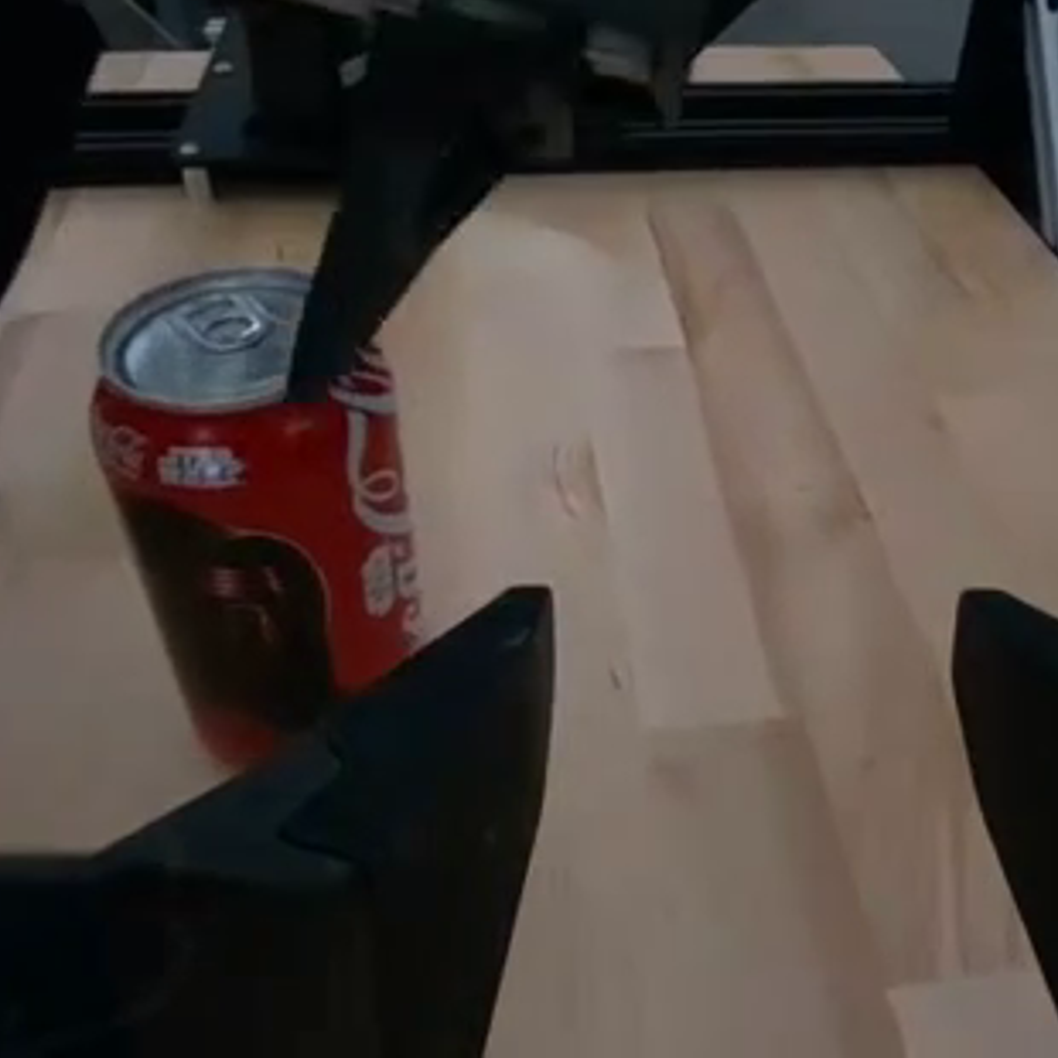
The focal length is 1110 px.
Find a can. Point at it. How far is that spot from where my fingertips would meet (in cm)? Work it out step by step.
Where the fingertips would meet: pixel (765, 647), depth ~ 11.0 cm
Can: pixel (257, 479), depth ~ 22.8 cm
Ahead = object depth - fingertip depth = 22.8 - 11.0 = 11.8 cm
Right of the fingertips ~ -9.4 cm
Down from the fingertips ~ -1.4 cm
Total distance = sqrt(ahead**2 + right**2 + down**2) = sqrt(11.8**2 + (-9.4)**2 + (-1.4)**2) = 15.2 cm
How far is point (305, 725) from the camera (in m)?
0.275
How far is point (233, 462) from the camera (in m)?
0.224
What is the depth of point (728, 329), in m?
0.473
